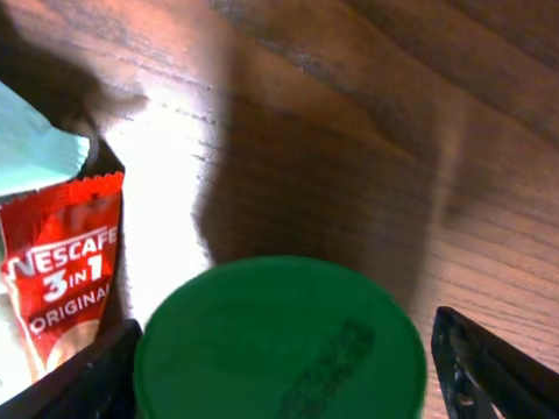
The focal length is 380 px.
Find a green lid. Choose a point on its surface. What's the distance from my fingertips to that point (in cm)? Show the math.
Where the fingertips would meet: at (278, 346), depth ≈ 9.5 cm
Green lid: at (281, 341), depth ≈ 9.0 cm
Forward = object depth - fingertip depth = 9.0 - 9.5 = -0.5 cm
Right of the fingertips ≈ 0.1 cm
Down from the fingertips ≈ -0.3 cm
Distance = √(forward² + right² + down²) = √((-0.5)² + 0.1² + (-0.3)²) = 0.6 cm
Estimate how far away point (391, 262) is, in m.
0.12
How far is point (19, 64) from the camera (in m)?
0.10
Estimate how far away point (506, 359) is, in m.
0.07
